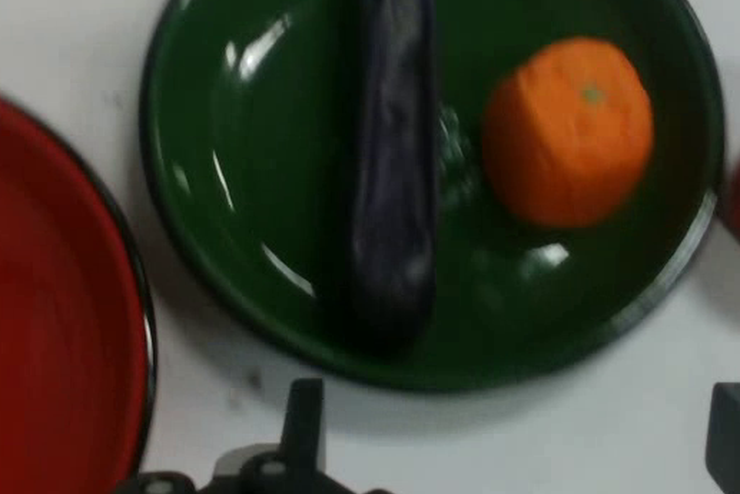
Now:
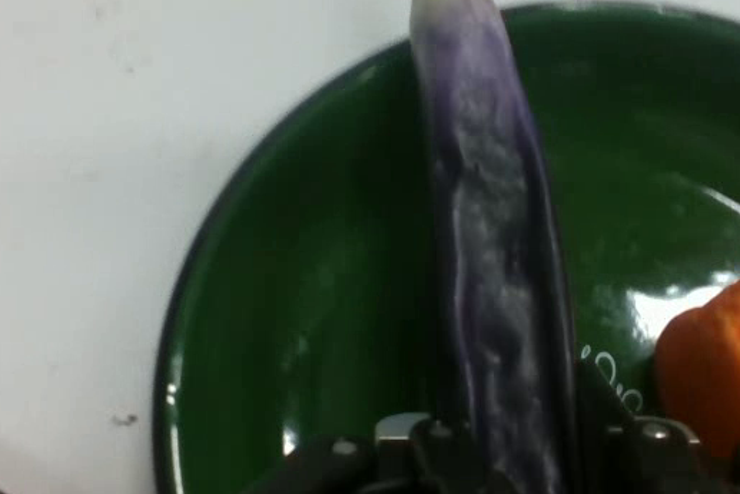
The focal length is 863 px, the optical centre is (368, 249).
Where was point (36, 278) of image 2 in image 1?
out of view
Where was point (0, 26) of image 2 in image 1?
out of view
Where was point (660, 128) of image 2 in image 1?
out of view
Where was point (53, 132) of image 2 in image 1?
out of view
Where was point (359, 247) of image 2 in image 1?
[295, 1]
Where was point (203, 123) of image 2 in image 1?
out of view
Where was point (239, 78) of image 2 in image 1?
out of view
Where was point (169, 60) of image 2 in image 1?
out of view
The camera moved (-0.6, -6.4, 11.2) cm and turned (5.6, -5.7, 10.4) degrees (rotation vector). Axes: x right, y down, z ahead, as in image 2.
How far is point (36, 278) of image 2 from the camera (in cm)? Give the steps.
Match in image 1: out of view, so can't triangulate
Estimated depth ≈ 28.3 cm
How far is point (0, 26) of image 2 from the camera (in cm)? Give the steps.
Match in image 1: out of view, so can't triangulate
Estimated depth ≈ 32.5 cm
